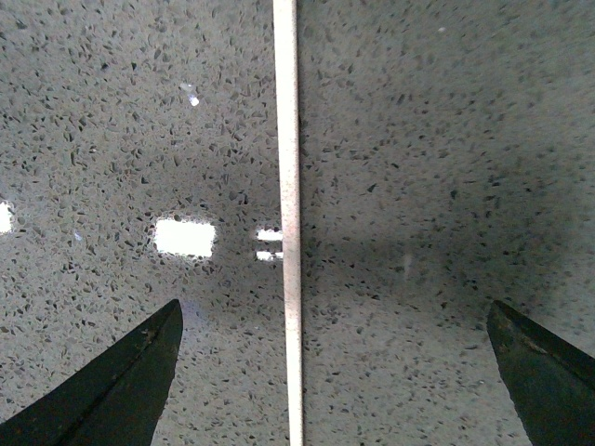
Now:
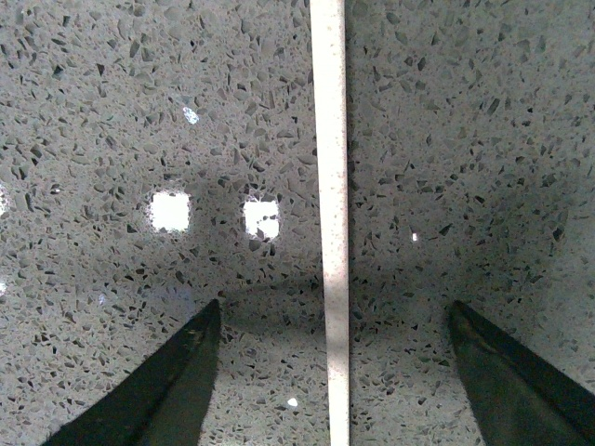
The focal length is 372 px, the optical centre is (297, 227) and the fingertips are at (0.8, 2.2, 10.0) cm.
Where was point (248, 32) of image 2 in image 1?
[234, 44]
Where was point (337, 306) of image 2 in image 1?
[291, 244]
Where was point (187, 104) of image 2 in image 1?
[190, 91]
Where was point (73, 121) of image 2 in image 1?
[111, 101]
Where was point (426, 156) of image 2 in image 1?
[355, 133]
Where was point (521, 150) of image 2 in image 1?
[422, 131]
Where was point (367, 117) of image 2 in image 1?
[314, 104]
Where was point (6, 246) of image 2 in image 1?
[52, 191]
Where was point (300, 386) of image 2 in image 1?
[264, 313]
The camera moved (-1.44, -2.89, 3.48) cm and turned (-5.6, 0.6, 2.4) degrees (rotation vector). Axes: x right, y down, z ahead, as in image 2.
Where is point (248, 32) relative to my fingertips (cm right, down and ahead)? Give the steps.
Match in image 1: (234, 44)
Lens distortion: small
With the camera's turn undone = (234, 44) rotated by (5.6, -0.6, -2.4) degrees = (218, -1)
Parallax in y = -1 - 32 = -33 px
Pixels from centre = -1 - 227 = -228 px
Depth = (focal length * move down - pixels from centre * move ahead) / parallax = (372 * (-2.89) - (-228) * 3.48) / (-33) = (-1075.08 - (-793.44)) / (-33) = -281.64 / (-33) = 8.5 cm
Right of the camera = (x - centre x) * depth / focal length = (248 - 297) * 8.5 / 372 = -1.1 cm
Down from the camera = (y - centre y) * depth / focal length = (32 - 227) * 8.5 / 372 = -4.5 cm
Offset = (right, down, depth) - fingertips = (-1.1, -4.5, 8.5) - (0.8, 2.2, 10.0) = (-1.9, -6.7, -1.5) cm
Between the fingers? no
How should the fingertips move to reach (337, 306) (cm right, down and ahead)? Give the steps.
Match in image 1: (291, 244)
Lens distortion: small
With the camera's turn undone = (291, 244) rotated by (5.6, -0.6, -2.4) degrees = (287, 208)
Parallax in y = 208 - 306 = -98 px
Pixels from centre = 208 - 227 = -19 px
Depth = (focal length * move down - pixels from centre * move ahead) / parallax = (372 * (-2.89) - (-19) * 3.48) / (-98) = (-1075.08 - (-66.12)) / (-98) = -1008.96 / (-98) = 10.3 cm
Right of the camera = (x - centre x) * depth / focal length = (337 - 297) * 10.3 / 372 = 1.1 cm
Down from the camera = (y - centre y) * depth / focal length = (306 - 227) * 10.3 / 372 = 2.2 cm
Offset = (right, down, depth) - fingertips = (1.1, 2.2, 10.3) - (0.8, 2.2, 10.0) = (0.3, 0.0, 0.3) cm
Between the fingers? yes
